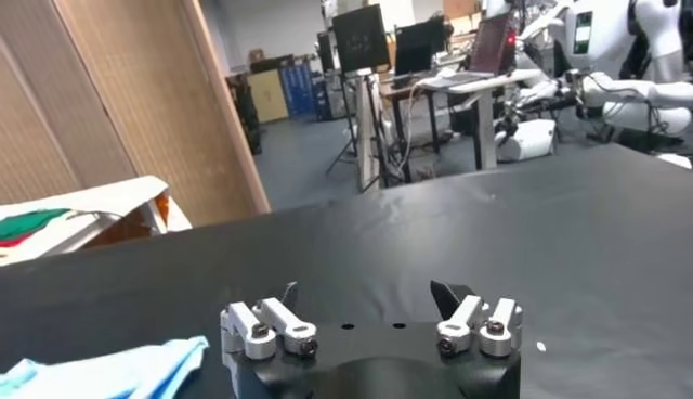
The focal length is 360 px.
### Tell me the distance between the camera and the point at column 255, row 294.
1.4 ft.

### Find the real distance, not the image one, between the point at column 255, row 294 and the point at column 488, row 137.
4.9 ft.

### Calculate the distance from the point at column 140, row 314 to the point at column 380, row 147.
6.5 ft.

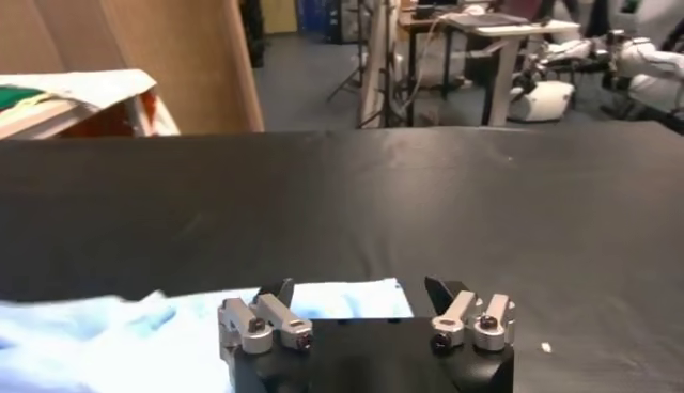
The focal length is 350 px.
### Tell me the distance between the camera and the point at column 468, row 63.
11.5 ft.

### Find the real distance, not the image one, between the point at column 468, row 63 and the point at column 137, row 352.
12.7 ft.

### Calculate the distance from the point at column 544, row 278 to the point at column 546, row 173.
0.6 ft.

